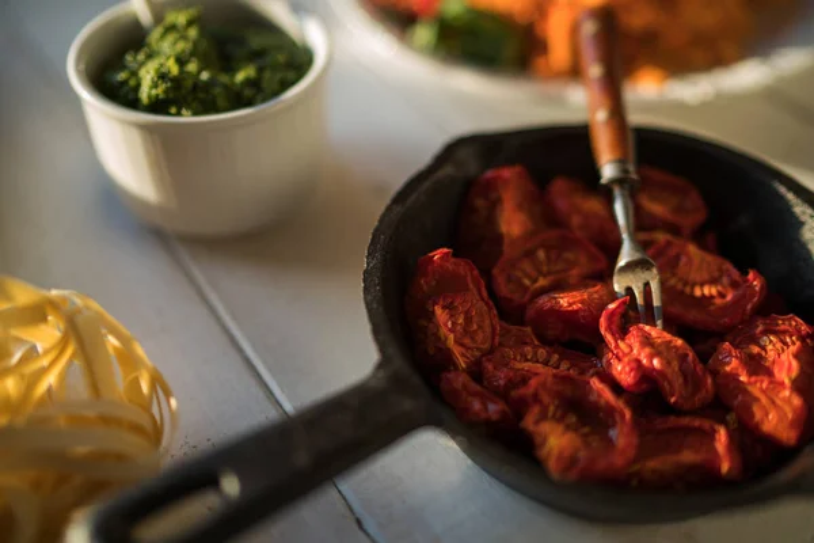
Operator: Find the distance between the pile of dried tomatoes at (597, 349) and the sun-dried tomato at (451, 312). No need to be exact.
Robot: 5 cm.
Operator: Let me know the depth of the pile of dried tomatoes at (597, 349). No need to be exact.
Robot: 38 cm.
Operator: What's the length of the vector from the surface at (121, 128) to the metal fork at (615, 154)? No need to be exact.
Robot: 17 cm.
